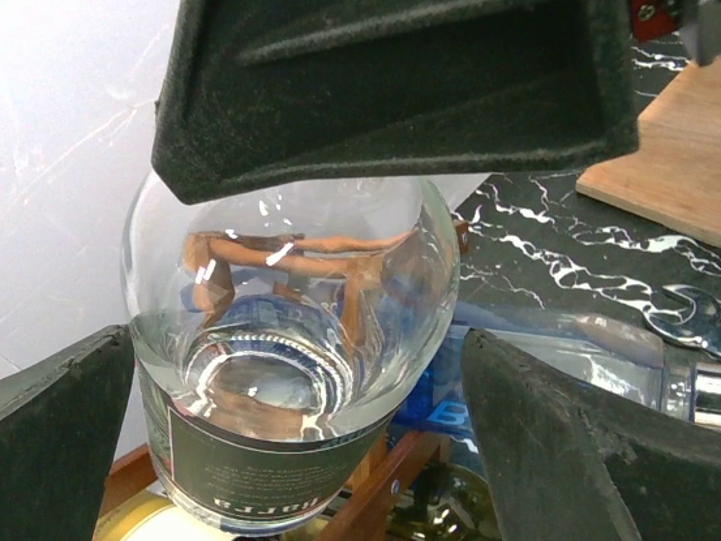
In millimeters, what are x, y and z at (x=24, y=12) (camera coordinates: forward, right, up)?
(280, -178, 137)

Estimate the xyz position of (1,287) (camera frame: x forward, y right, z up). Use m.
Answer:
(0.328, -0.222, -0.011)

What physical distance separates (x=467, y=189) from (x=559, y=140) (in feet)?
1.699

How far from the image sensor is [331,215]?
4.72 inches

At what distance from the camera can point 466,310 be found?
1.058ft

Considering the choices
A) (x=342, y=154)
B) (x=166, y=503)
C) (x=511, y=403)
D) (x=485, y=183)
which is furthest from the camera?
(x=485, y=183)

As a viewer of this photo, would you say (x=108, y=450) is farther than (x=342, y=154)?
Yes

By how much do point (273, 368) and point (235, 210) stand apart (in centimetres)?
3.6

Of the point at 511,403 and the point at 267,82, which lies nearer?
the point at 267,82

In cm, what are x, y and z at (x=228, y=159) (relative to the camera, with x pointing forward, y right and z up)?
(9.8, -2.3, 2.0)

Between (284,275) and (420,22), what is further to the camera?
(284,275)

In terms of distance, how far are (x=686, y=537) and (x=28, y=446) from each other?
9.3 cm

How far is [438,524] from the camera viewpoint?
0.306 meters

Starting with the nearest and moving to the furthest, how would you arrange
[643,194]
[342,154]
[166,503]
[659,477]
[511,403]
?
[659,477]
[342,154]
[511,403]
[166,503]
[643,194]

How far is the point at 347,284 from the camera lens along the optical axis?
0.121 meters

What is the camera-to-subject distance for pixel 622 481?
3.08 inches

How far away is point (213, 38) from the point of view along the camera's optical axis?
8.2 centimetres

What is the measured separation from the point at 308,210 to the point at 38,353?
1.070 ft

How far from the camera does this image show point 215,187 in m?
0.102

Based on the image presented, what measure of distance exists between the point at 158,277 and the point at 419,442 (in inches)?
8.31

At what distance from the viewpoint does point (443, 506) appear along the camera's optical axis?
0.311m

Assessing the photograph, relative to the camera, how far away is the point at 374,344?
0.410ft
